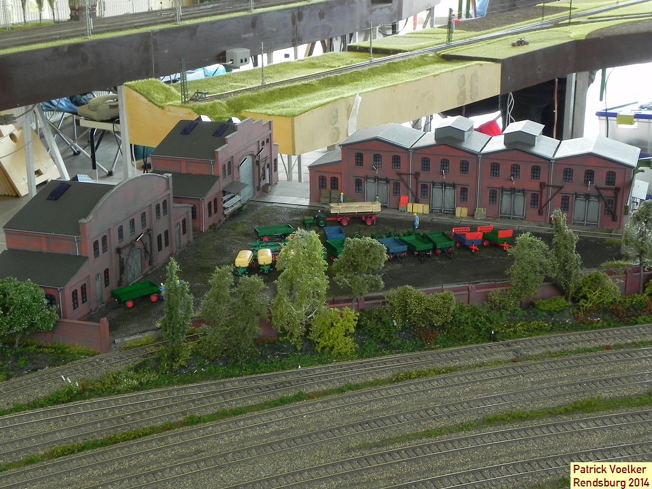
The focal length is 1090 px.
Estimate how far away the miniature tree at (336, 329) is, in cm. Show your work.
Opposite edges: (334, 307), (335, 358)
Physical size ≈ 5.2 cm
Apparent size = sqrt((335 - 334)^2 + (358 - 307)^2) = 51 px
Distance = focal length * physical size / apparent size = 1090 * 5.2 / 51 = 111.1 cm
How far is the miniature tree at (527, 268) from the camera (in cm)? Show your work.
Opposite edges: (529, 232), (527, 302)
Physical size ≈ 7.6 cm
Apparent size = sqrt((529 - 527)^2 + (302 - 232)^2) = 70 px
Distance = focal length * physical size / apparent size = 1090 * 7.6 / 70 = 118.3 cm
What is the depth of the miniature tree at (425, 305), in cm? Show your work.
Opposite edges: (385, 303), (454, 311)
Physical size ≈ 7.3 cm
Apparent size = sqrt((454 - 385)^2 + (311 - 303)^2) = 69 px
Distance = focal length * physical size / apparent size = 1090 * 7.3 / 69 = 115.3 cm
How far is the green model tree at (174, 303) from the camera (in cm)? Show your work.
Opposite edges: (174, 259), (168, 347)
Physical size ≈ 8.7 cm
Apparent size = sqrt((174 - 168)^2 + (347 - 259)^2) = 88 px
Distance = focal length * physical size / apparent size = 1090 * 8.7 / 88 = 107.8 cm
